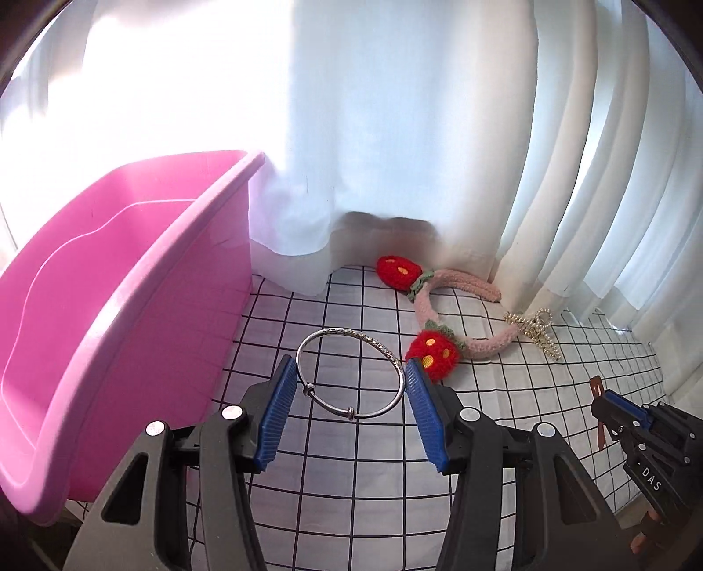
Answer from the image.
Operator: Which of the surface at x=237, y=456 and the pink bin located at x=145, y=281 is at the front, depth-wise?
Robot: The surface at x=237, y=456 is closer to the camera.
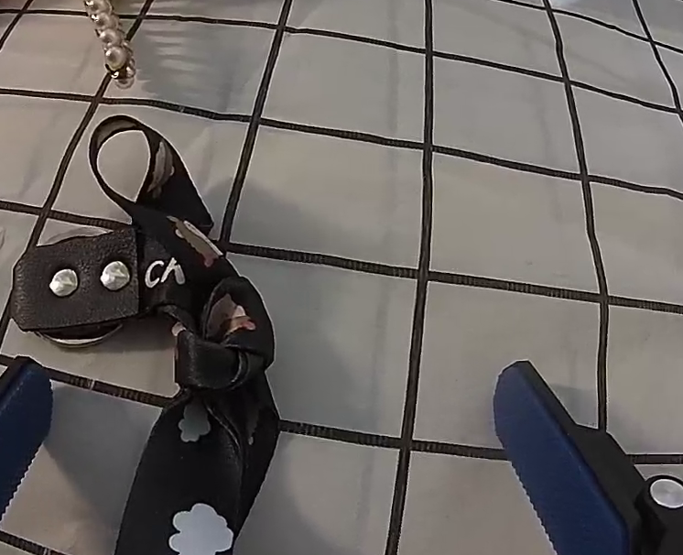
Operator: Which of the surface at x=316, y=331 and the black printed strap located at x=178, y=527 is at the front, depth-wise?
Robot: The black printed strap located at x=178, y=527 is closer to the camera.
